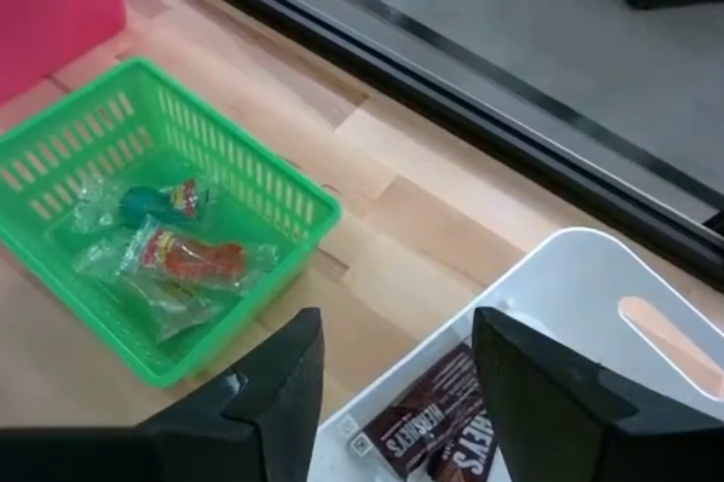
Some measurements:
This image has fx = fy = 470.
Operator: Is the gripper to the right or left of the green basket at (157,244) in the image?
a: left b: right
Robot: b: right
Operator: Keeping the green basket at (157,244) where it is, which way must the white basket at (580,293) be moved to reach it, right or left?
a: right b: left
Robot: b: left
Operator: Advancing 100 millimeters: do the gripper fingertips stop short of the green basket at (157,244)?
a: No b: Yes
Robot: b: Yes
